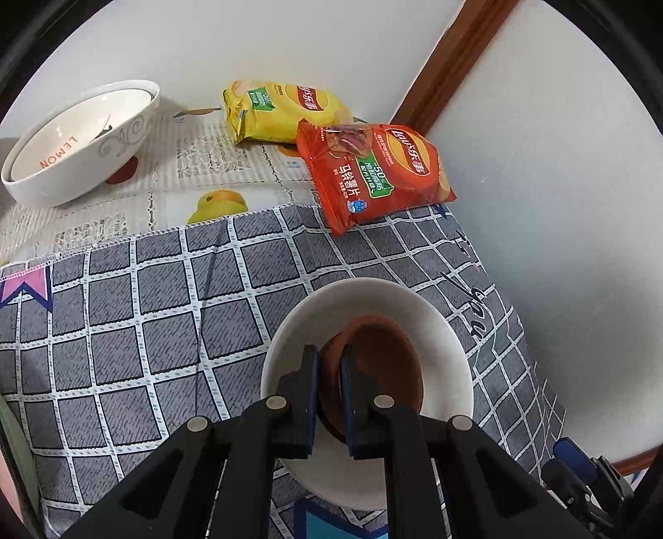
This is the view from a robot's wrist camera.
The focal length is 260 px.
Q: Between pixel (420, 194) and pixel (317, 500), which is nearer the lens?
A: pixel (317, 500)
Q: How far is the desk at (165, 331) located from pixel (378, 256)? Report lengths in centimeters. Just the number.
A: 18.6
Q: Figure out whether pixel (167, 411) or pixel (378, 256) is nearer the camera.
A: pixel (167, 411)
